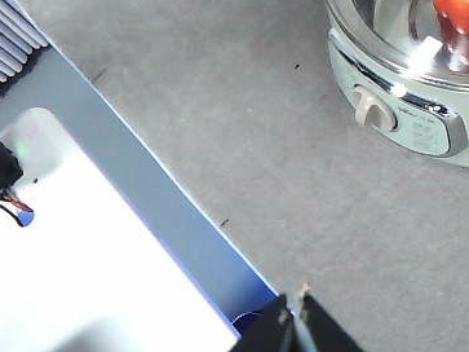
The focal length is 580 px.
Estimate the camera's range to the knob seen at x=375, y=113.

Roughly 15.5in.

Width of the knob seen at x=375, y=113 please.

Roughly 1.3in.

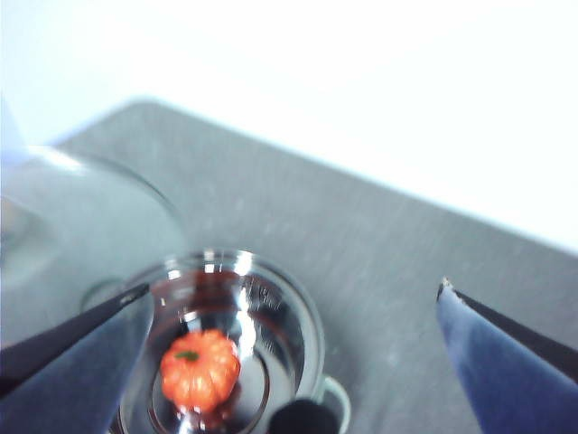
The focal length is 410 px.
Estimate the camera's range to the orange pumpkin seen at x=200, y=365.

Roughly 16.0in.

Width of the orange pumpkin seen at x=200, y=365 please.

Roughly 3.1in.

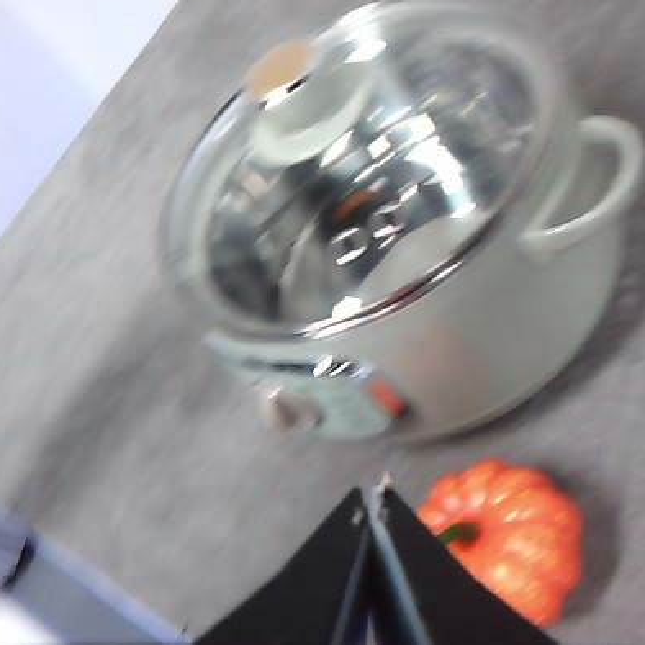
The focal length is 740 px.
Estimate the camera's range to the orange pumpkin seen at x=501, y=514.

Roughly 13.4in.

Width of the pot seen at x=393, y=231 please.

Roughly 8.4in.

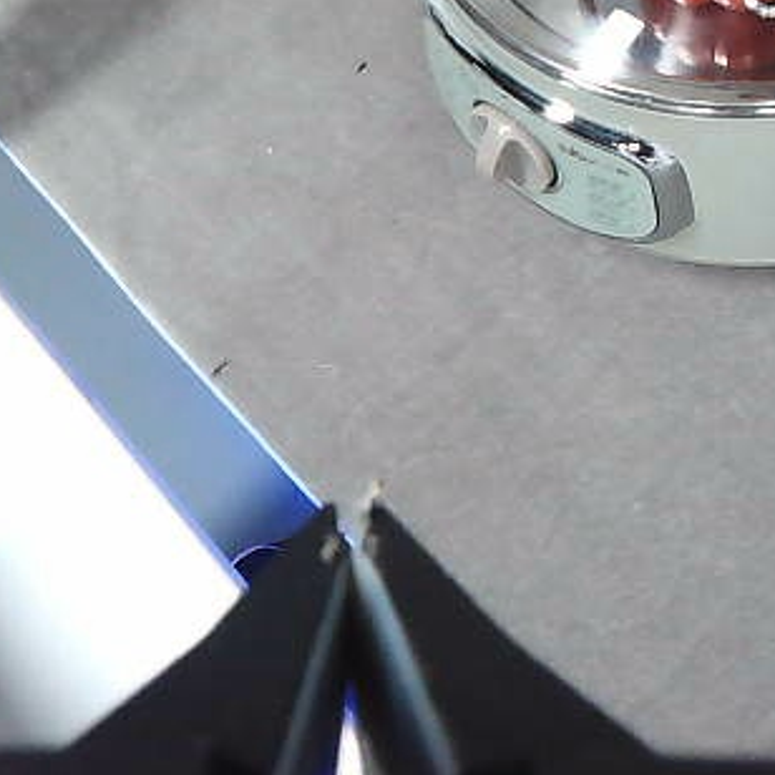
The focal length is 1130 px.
Estimate the camera's range to the pot seen at x=698, y=134.

Roughly 13.4in.

